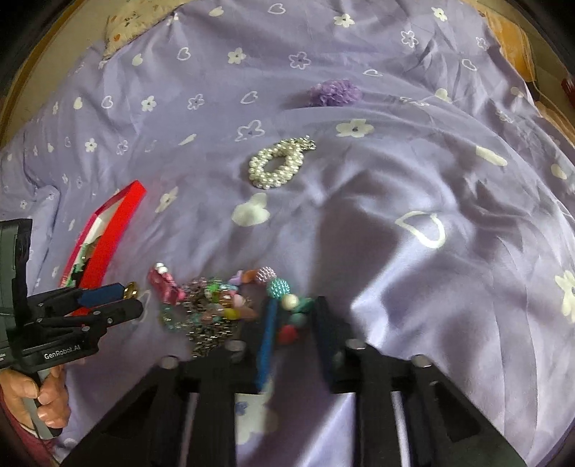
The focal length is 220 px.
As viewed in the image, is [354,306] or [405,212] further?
[405,212]

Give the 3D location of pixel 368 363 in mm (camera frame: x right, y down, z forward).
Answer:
(26, 39, 63)

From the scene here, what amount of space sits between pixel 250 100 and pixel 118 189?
35.3 centimetres

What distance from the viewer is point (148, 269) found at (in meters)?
0.187

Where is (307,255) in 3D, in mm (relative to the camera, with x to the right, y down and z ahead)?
(10, 5, 140)

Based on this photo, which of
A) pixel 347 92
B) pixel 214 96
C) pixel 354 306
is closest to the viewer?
pixel 354 306

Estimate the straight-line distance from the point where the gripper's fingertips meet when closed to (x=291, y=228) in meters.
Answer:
0.057

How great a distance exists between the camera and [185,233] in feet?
0.648

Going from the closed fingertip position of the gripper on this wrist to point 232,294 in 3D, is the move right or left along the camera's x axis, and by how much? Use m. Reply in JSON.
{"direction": "left", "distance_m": 0.038}

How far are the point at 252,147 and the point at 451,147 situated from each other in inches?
8.62

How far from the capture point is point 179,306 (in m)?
0.148

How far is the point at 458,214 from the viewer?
4.88 inches

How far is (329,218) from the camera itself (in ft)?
0.503

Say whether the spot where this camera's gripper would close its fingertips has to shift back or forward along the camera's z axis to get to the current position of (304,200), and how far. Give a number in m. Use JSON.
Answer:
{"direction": "forward", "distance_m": 0.045}

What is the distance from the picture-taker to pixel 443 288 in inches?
3.70

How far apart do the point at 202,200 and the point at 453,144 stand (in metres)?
0.263

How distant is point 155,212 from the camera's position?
9.74 inches

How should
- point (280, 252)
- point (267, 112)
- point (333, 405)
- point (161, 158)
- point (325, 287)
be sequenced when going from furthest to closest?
point (161, 158) > point (267, 112) > point (280, 252) > point (325, 287) > point (333, 405)

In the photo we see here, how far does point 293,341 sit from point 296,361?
11 millimetres

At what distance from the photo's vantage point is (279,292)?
120 millimetres

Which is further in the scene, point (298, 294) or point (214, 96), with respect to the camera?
point (214, 96)

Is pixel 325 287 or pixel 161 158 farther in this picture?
pixel 161 158

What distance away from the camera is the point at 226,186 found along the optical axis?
214 mm

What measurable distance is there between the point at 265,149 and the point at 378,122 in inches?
5.09

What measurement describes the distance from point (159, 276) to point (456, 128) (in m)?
0.344

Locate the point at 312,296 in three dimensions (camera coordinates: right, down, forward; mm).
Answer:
(11, 27, 118)

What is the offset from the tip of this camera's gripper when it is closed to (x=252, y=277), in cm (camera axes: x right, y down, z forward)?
(-2.6, -1.7, 0.8)
